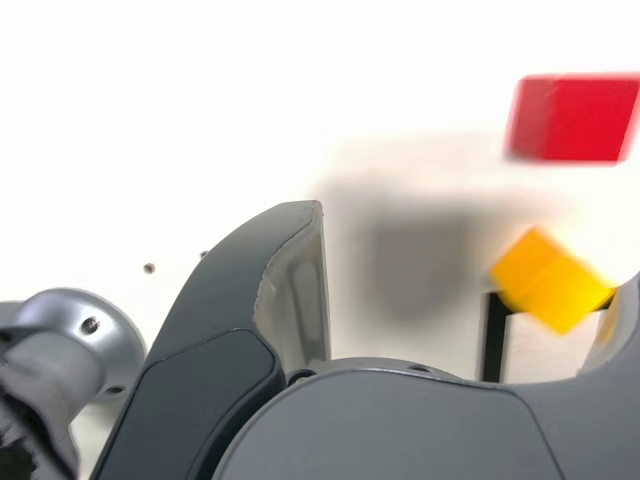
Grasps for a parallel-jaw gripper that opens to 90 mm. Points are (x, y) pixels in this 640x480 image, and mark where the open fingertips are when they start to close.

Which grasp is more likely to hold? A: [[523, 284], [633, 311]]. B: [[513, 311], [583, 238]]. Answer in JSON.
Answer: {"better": "B", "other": "finger_hits_object"}

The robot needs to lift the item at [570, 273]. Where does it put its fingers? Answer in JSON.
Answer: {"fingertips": [[481, 283], [601, 253]]}

